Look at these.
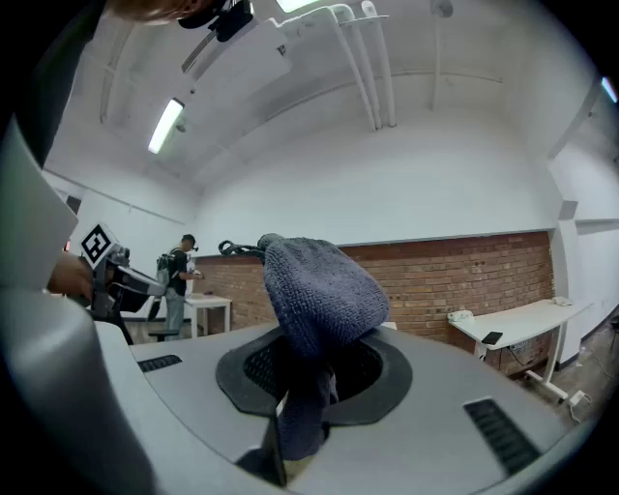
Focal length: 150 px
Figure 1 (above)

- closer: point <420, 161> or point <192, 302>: point <420, 161>
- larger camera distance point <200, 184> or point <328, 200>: point <200, 184>
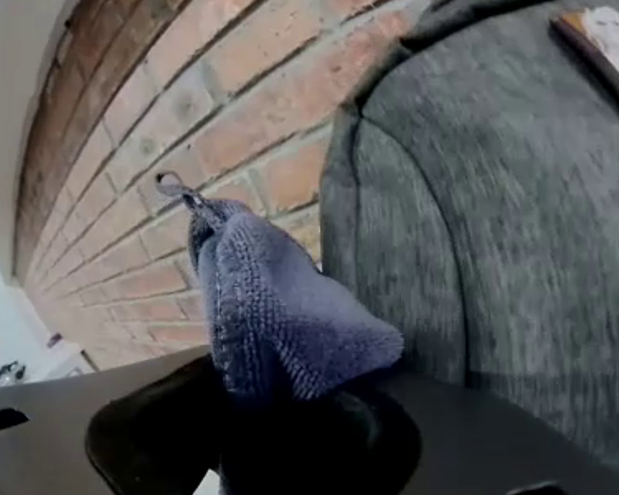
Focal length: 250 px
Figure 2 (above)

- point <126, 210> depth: 0.31 m
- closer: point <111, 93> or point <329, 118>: point <329, 118>
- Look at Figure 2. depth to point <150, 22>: 0.17 m
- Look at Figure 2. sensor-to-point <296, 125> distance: 0.19 m
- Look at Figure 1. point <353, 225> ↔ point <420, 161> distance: 0.88 m
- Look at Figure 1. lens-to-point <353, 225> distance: 1.22 m
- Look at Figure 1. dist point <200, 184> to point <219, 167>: 0.89 m
